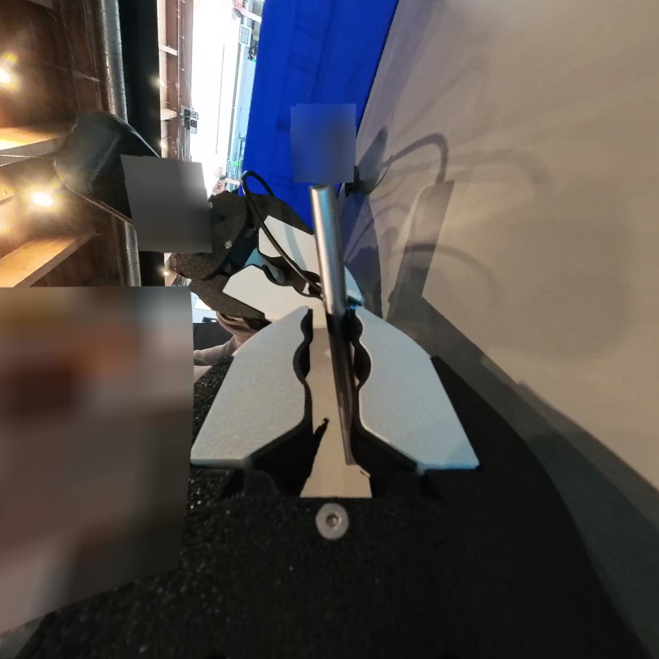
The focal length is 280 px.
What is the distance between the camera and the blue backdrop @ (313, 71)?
24.1 cm

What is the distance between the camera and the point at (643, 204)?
6.4 cm

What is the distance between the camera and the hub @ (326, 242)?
10.8 cm

